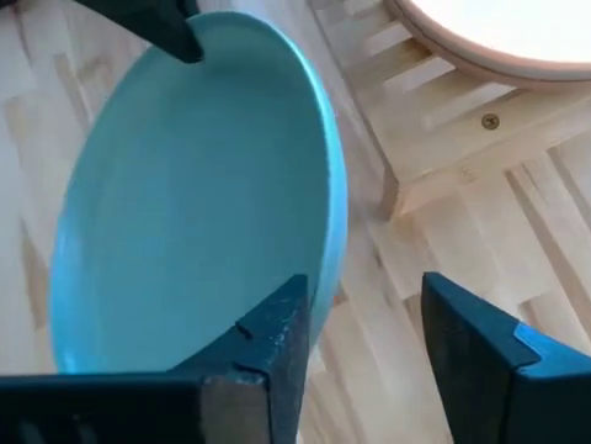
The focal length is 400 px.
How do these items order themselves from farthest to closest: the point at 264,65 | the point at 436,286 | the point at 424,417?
the point at 424,417 → the point at 264,65 → the point at 436,286

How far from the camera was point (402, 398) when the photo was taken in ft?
1.141

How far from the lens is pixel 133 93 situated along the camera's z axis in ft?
0.692

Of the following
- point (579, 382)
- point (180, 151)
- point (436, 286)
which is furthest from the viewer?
point (180, 151)

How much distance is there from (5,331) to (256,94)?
416 mm

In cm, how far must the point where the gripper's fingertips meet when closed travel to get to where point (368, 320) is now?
26.8

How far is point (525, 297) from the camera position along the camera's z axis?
13.25 inches

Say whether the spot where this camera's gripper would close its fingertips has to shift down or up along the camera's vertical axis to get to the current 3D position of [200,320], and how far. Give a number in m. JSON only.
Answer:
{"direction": "down", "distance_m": 0.025}

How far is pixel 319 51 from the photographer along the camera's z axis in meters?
0.403

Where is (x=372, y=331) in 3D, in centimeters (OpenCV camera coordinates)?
(7.1, 10.0, 36.0)

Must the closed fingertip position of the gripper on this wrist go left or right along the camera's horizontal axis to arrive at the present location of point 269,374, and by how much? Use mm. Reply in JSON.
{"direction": "left", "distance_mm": 24}

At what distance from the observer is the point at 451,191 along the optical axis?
36.0 centimetres

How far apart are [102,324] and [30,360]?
0.289 meters

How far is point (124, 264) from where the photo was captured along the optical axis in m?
0.209

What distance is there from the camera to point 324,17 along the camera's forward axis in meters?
0.224

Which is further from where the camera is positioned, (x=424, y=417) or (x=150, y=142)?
(x=424, y=417)

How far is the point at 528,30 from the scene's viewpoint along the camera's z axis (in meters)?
0.174

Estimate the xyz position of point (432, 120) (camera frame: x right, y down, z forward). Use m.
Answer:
(0.073, -0.054, 0.205)

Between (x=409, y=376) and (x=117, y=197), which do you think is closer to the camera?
(x=117, y=197)

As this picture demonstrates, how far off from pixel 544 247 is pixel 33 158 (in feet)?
1.718

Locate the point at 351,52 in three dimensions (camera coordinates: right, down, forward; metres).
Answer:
(0.031, -0.094, 0.218)

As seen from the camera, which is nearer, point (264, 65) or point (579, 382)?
point (579, 382)

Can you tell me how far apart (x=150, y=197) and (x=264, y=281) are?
0.084 meters

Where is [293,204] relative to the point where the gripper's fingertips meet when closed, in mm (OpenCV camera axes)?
(-21, -25, 44)

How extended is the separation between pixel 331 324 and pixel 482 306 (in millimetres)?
298

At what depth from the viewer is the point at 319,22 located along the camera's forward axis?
8.84 inches

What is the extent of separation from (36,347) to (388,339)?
0.351 m
